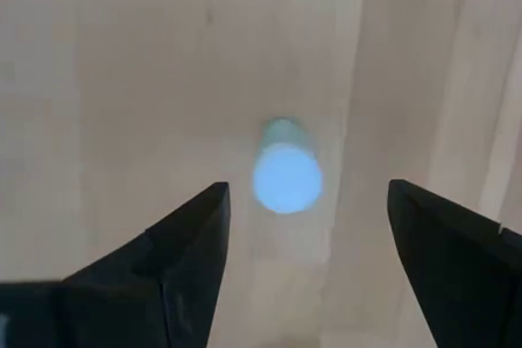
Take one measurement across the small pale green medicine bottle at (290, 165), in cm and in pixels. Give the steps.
Physical span ≈ 2.3 cm
Edge pixels: (255, 165), (318, 165)
Span in the image = 318 − 255 = 63 px
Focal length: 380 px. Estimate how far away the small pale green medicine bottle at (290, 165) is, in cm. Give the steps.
Distance = focal length × physical span / span in the image = 380 × 2.3 / 63 = 13.9 cm
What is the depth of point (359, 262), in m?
0.221
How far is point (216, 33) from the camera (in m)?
0.189
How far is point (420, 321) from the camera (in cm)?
23.2
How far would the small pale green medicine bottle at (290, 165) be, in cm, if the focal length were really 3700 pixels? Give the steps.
Distance = focal length × physical span / span in the image = 3700 × 2.3 / 63 = 135.1 cm
